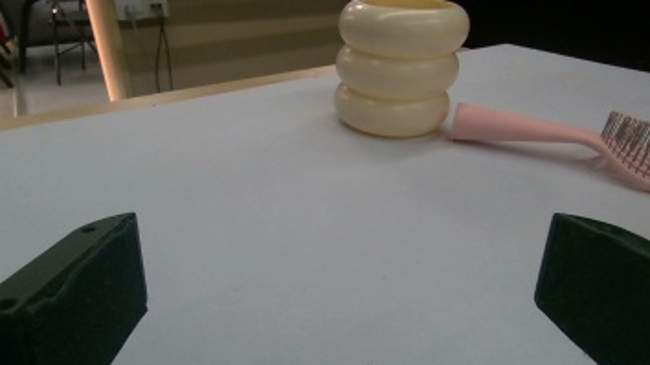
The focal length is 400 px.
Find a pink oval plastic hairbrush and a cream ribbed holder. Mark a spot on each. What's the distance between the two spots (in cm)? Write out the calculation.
Pink oval plastic hairbrush: pixel (641, 147), depth ≈ 28.6 cm
Cream ribbed holder: pixel (404, 35), depth ≈ 29.1 cm
Offset in the image plane ≈ 19.0 cm
Depth offset = 29.1 − 28.6 = 0.5 cm
Straight-line distance = √(offset in the image plane² + depth offset²) = √(19.0² + 0.5²) = 19.0 cm
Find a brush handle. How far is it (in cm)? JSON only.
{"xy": [481, 123], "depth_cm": 32.1}
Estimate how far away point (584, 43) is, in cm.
75.3
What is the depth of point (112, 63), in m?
1.458
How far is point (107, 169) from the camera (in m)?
0.290
